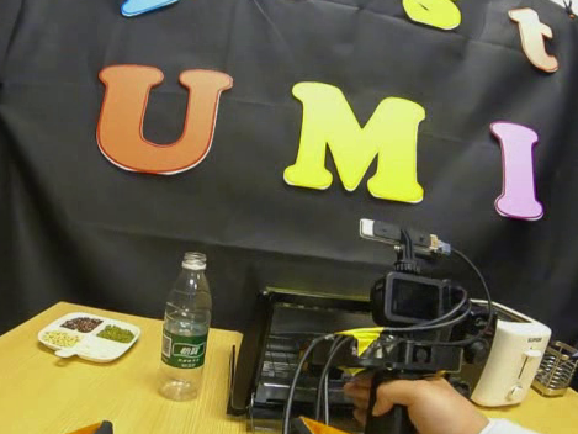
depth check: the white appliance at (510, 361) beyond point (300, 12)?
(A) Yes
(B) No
B
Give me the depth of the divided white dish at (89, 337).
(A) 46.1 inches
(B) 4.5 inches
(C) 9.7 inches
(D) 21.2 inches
D
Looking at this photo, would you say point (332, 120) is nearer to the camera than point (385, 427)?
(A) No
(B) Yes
A
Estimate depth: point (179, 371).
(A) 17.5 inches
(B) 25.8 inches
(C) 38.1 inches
A
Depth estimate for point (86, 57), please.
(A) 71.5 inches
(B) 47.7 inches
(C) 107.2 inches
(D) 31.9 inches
D
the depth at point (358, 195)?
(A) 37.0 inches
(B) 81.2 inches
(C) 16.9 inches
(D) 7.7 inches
A
